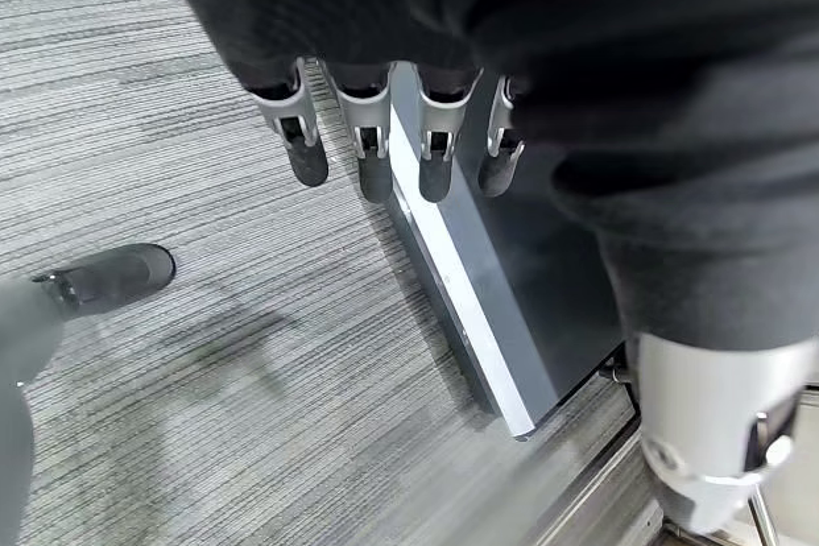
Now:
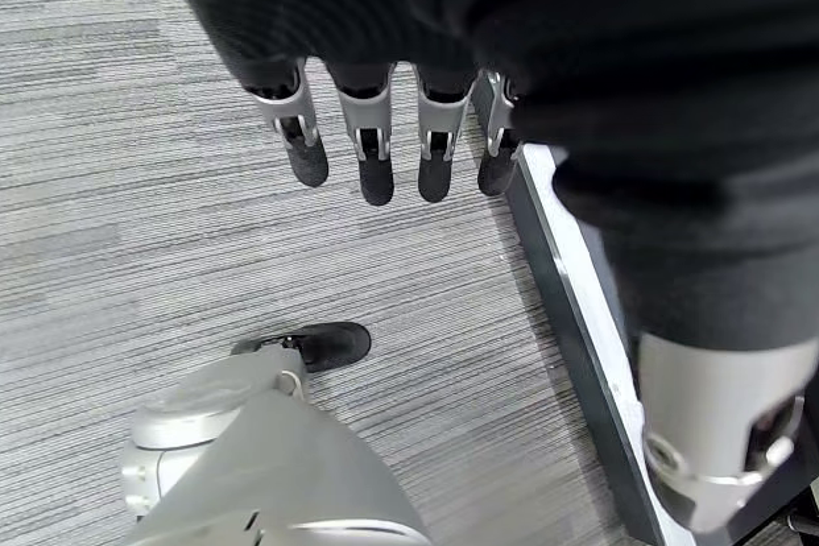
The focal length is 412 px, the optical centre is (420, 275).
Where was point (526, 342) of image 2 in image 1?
[371, 249]
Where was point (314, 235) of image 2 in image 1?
[75, 142]
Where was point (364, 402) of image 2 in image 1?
[184, 336]
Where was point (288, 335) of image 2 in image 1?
[53, 272]
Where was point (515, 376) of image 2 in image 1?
[362, 285]
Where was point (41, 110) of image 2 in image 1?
out of view
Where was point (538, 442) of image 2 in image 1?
[391, 345]
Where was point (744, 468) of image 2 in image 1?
on the gripper
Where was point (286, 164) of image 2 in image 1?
[17, 48]
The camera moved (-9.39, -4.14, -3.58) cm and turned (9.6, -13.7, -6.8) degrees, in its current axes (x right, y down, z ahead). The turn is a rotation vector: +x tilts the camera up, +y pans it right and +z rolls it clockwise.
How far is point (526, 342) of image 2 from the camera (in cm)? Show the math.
Same point in image 1: (371, 249)
Lens distortion: small
Corrected for the turn = (371, 249) rotated by (-9.6, 13.7, 6.8) degrees = (469, 319)
Parallax in x = 469 − 526 = -57 px
Pixels from centre = 469 − 420 = 49 px
Depth = (focal length × move right − pixels from centre × move ahead) / parallax = (412 × (-9.39) − 49 × (-3.58)) / (-57) = (-3868.68 − (-175.42)) / (-57) = -3693.26 / (-57) = 64.8 cm
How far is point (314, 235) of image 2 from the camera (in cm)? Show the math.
Same point in image 1: (75, 142)
Lens distortion: small
Corrected for the turn = (75, 142) rotated by (-9.6, 13.7, 6.8) degrees = (237, 201)
Parallax in x = 237 − 314 = -77 px
Pixels from centre = 237 − 420 = -183 px
Depth = (focal length × move right − pixels from centre × move ahead) / parallax = (412 × (-9.39) − (-183) × (-3.58)) / (-77) = (-3868.68 − 655.14) / (-77) = -4523.82 / (-77) = 58.8 cm
